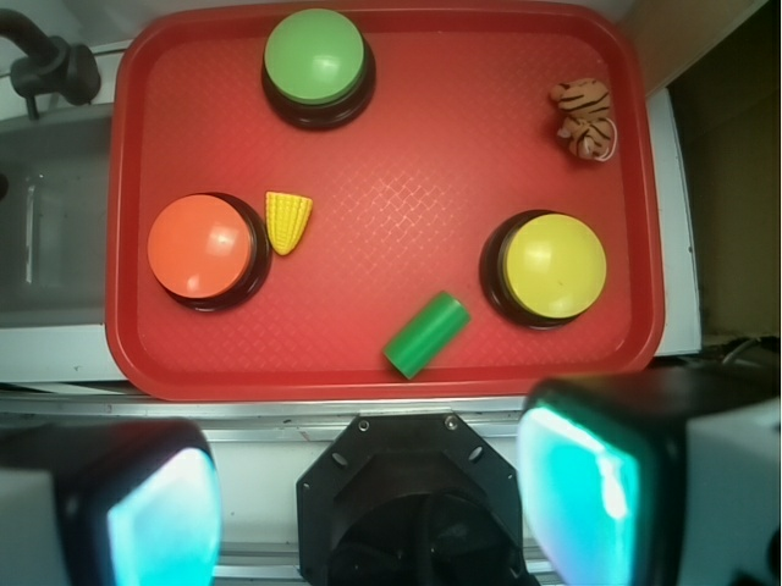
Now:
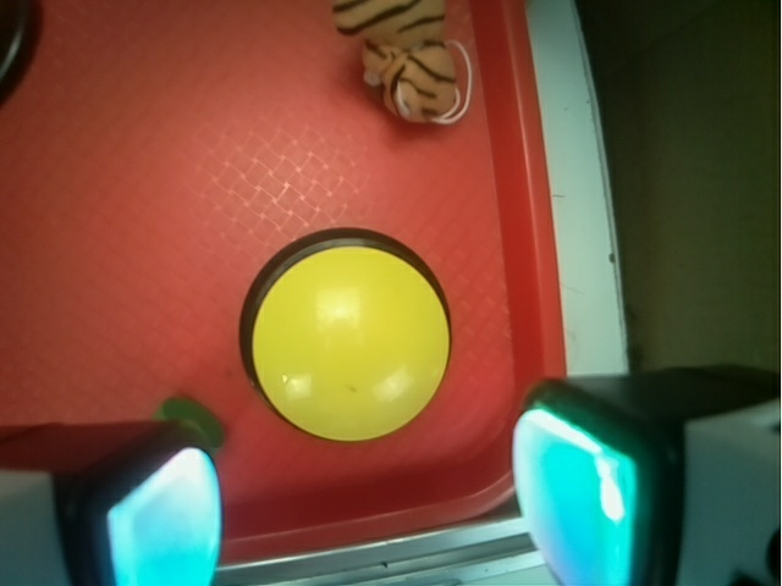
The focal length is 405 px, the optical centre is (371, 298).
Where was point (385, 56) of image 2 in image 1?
[579, 124]
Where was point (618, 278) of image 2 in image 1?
[694, 262]
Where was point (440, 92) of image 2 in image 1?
[603, 144]
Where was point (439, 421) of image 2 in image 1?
[585, 332]
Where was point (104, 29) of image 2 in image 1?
[416, 91]
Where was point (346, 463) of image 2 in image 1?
[529, 349]
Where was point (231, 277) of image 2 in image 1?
[476, 232]
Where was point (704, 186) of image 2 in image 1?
[744, 206]
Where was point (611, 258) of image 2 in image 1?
[690, 249]
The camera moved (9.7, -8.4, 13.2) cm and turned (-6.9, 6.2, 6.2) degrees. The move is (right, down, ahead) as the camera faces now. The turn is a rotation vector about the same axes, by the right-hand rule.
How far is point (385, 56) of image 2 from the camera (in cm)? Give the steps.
Same point in image 1: (579, 124)
Lens distortion: too large to triangulate
Depth: about 14.1 cm
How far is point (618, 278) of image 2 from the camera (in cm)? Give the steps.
Same point in image 1: (694, 262)
Lens distortion: too large to triangulate
Depth: about 19.6 cm
